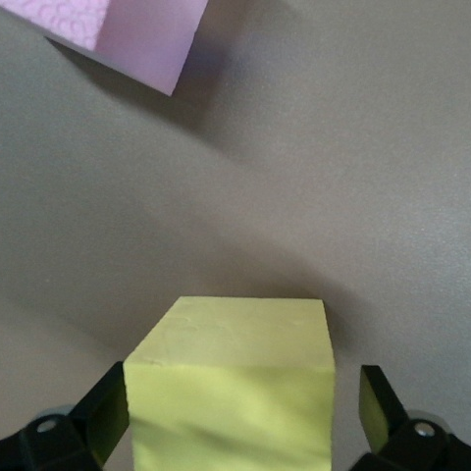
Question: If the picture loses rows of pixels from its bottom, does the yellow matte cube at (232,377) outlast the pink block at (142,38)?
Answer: no

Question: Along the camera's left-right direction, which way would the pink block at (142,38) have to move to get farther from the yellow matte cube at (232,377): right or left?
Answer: left

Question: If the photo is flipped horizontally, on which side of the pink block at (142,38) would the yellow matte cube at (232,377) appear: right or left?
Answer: left

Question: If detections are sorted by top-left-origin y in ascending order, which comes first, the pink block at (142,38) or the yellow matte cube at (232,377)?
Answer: the pink block

